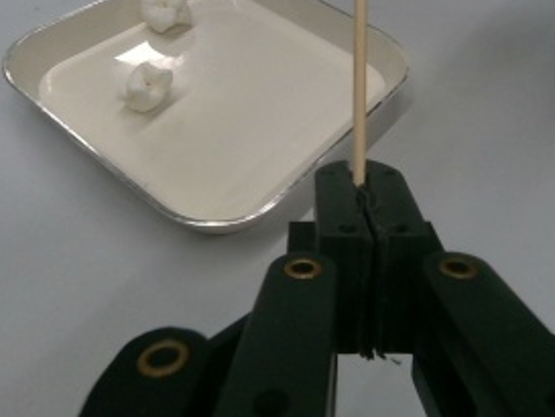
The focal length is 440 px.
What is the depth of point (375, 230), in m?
0.081
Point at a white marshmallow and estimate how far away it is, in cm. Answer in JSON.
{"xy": [167, 15], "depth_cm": 23.2}
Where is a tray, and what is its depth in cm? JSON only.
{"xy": [214, 155], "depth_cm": 19.4}
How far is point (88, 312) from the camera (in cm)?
14.9
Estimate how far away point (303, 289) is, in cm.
6.7
